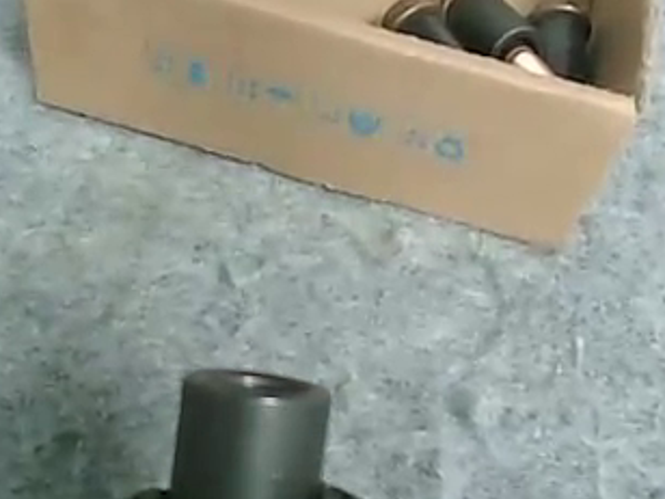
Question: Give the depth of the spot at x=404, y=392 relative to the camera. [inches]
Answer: 9.0 inches.

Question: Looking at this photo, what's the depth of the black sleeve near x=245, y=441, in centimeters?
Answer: 12.2 centimeters.

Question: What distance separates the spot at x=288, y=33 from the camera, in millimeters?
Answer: 233 millimeters.

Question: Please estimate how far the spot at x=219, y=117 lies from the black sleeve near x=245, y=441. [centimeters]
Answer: 14.9 centimeters.

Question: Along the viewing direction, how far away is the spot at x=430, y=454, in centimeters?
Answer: 22.0 centimeters.

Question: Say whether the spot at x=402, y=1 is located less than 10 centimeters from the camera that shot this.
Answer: No.

